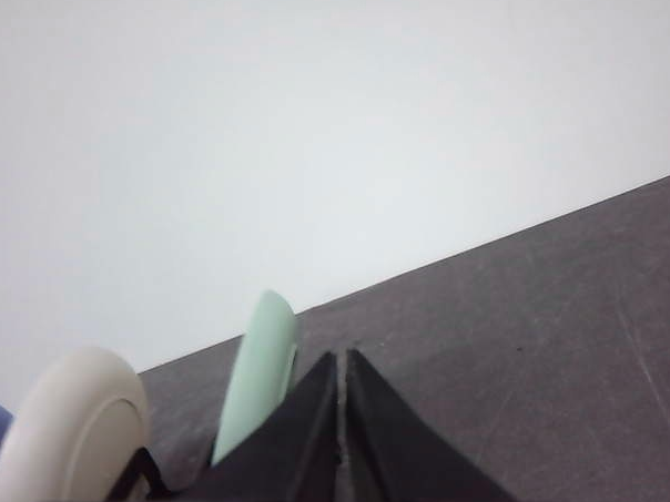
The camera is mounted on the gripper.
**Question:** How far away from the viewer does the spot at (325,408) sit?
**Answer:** 9.5 cm

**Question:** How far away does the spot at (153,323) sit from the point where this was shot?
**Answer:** 82.4 cm

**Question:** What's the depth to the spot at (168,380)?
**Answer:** 76.1 cm

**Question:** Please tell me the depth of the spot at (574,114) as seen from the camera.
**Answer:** 66.7 cm

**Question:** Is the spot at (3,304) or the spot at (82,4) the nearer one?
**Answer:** The spot at (82,4)

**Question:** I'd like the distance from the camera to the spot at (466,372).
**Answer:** 47.1 cm

